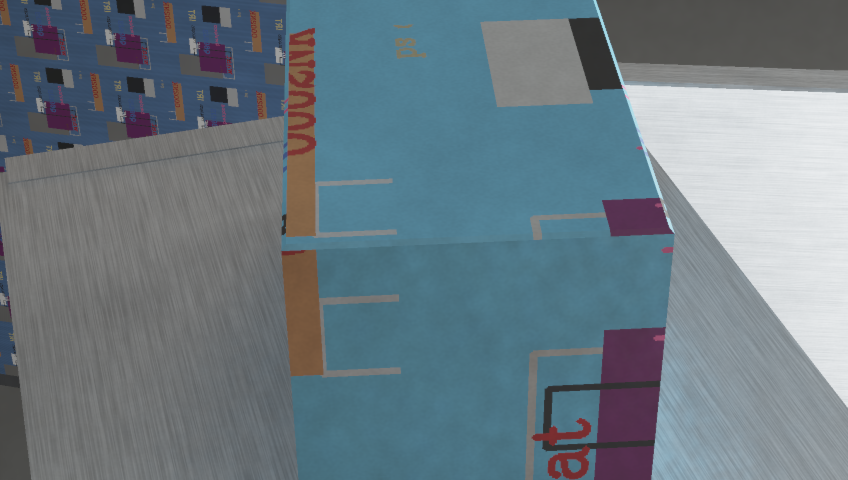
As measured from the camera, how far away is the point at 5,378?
3.644ft

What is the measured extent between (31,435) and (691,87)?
0.790ft

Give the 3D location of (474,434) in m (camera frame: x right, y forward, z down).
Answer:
(0.009, 0.289, 0.035)

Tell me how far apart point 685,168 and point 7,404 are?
91.1 cm

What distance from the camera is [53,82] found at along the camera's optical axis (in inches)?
37.67

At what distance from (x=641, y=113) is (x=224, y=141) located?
0.135 metres

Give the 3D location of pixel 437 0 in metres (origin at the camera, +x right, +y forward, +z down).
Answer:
(0.003, 0.337, -0.051)

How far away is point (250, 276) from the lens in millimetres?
423

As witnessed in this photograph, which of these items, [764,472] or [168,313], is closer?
[764,472]

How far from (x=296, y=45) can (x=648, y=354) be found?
3.82 inches

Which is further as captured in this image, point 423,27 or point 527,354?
point 423,27

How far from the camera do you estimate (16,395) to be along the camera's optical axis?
4.335 ft

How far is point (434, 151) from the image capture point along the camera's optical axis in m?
0.287

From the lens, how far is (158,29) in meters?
0.918

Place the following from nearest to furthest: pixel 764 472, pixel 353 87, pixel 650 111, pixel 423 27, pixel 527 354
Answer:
pixel 527 354, pixel 353 87, pixel 423 27, pixel 764 472, pixel 650 111

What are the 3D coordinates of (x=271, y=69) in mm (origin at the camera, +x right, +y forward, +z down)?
(-87, 915, -98)

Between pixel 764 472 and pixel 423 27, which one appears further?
pixel 764 472

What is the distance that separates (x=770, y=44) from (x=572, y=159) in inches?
62.51

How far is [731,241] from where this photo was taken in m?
0.538

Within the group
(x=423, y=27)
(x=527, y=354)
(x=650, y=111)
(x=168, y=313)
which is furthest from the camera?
(x=650, y=111)

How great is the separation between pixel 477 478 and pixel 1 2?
2.335ft

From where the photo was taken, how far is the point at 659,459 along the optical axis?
1.191 ft

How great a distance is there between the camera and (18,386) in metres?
1.112
